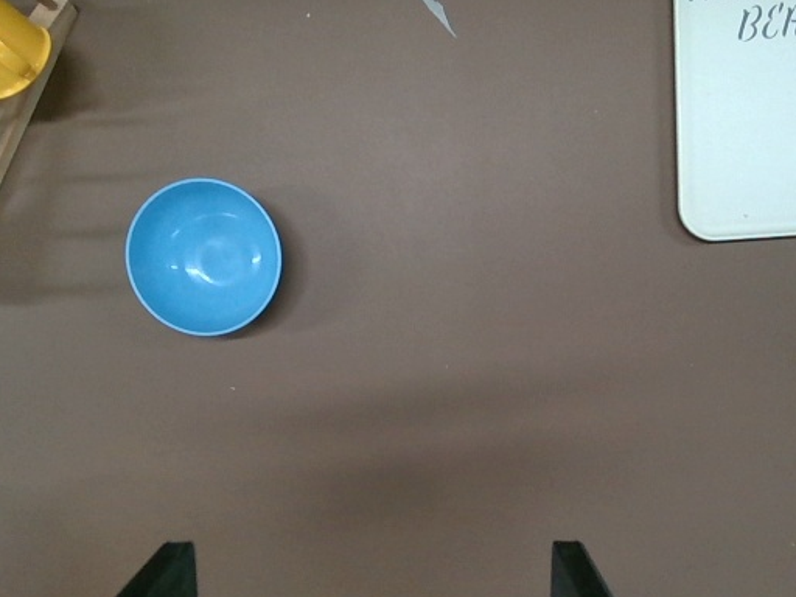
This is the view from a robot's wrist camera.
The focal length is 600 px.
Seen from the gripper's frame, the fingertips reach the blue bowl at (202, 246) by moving 18.3 cm left, 10.2 cm up and 39.4 cm forward.
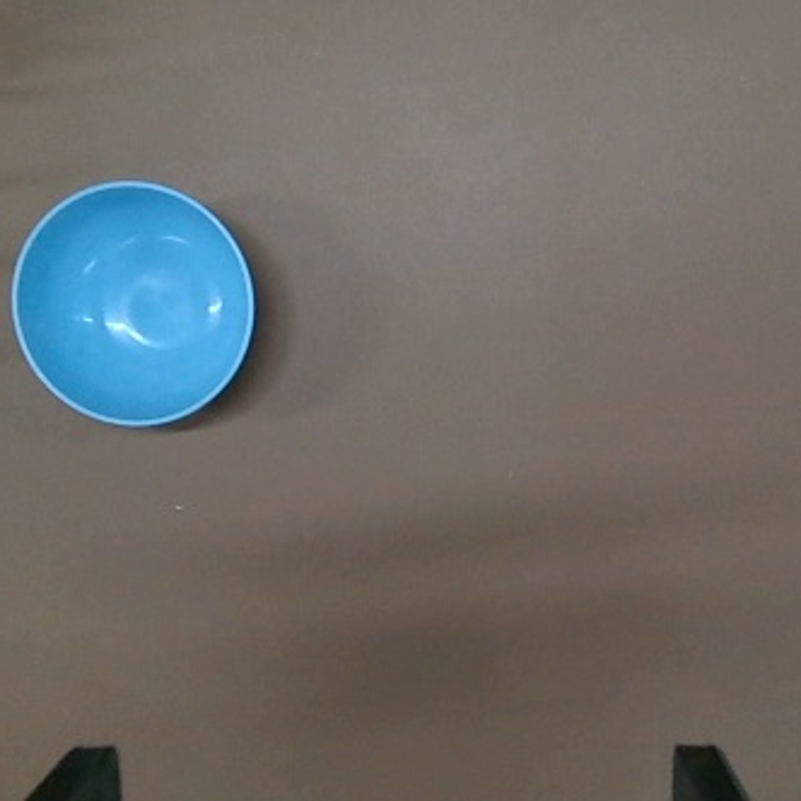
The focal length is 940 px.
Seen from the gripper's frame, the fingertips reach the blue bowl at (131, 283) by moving 18.3 cm left, 10.5 cm up and 39.4 cm forward.
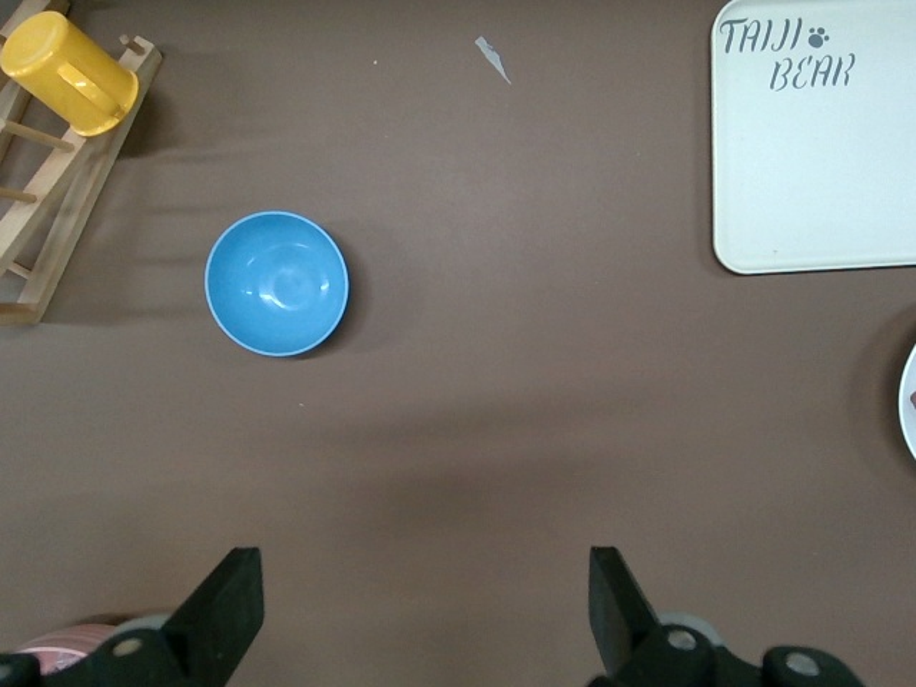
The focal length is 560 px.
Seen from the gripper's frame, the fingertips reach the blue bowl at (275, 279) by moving 17.6 cm left, 9.7 cm up and 39.5 cm forward.
